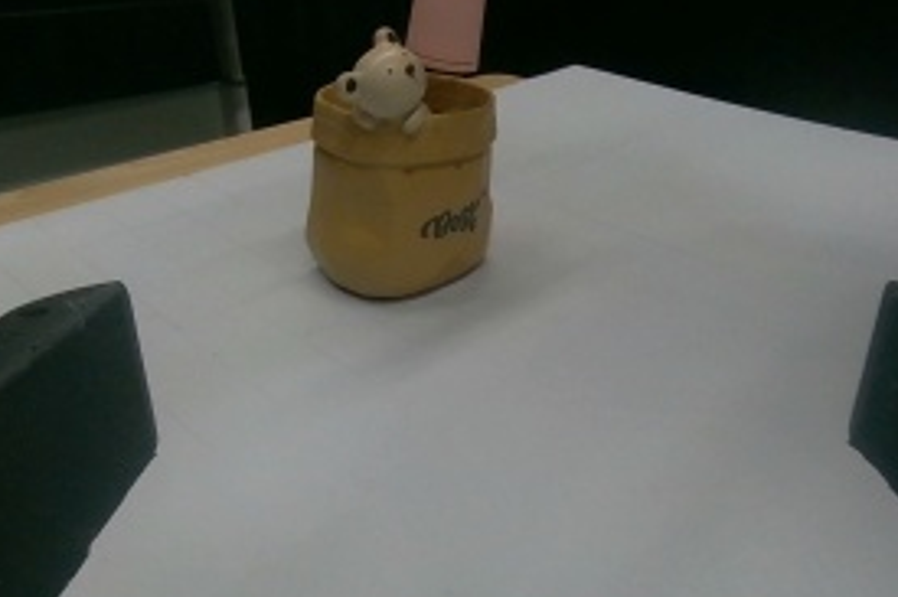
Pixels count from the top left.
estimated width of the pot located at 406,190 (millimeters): 74
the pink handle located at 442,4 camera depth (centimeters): 28.9
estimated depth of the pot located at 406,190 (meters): 0.282
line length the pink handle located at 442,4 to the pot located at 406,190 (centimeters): 8.0
